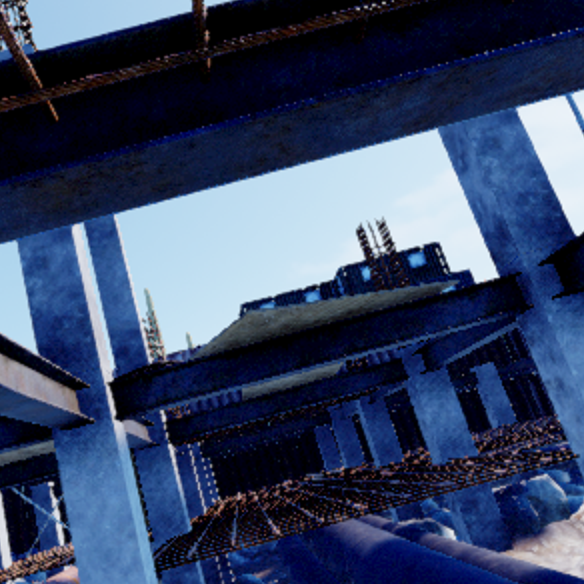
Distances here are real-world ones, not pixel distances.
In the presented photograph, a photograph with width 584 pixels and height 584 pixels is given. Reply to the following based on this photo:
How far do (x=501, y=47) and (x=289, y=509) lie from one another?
904cm

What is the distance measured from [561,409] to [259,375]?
309 centimetres

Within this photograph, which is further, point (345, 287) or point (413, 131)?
point (345, 287)

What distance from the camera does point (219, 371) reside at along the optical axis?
21.7 ft

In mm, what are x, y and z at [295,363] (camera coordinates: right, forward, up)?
(-19, 6696, -727)

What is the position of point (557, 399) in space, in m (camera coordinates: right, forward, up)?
(2.63, 7.03, -1.08)

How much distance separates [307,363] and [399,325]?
104cm

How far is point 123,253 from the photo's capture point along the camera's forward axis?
11.8 meters

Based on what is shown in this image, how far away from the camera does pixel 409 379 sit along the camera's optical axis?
11.8m

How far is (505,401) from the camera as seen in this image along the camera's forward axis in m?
21.8

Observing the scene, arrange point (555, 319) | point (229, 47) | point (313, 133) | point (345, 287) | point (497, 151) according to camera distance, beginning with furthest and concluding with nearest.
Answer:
point (345, 287) > point (497, 151) > point (555, 319) > point (313, 133) > point (229, 47)

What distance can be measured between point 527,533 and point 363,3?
1154cm

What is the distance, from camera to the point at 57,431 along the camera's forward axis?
603 centimetres

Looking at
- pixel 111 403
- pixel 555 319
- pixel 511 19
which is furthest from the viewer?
pixel 555 319

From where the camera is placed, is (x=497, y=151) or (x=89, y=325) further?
(x=497, y=151)

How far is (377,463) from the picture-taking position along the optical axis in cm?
1636

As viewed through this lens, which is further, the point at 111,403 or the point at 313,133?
the point at 111,403

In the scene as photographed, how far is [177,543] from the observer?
887 cm

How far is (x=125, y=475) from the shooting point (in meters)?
6.02

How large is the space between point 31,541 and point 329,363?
2704cm

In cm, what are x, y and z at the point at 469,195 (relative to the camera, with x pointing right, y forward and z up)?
(194, 763, 111)

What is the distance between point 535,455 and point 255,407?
4.81 metres

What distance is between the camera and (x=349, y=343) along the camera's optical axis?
6805mm
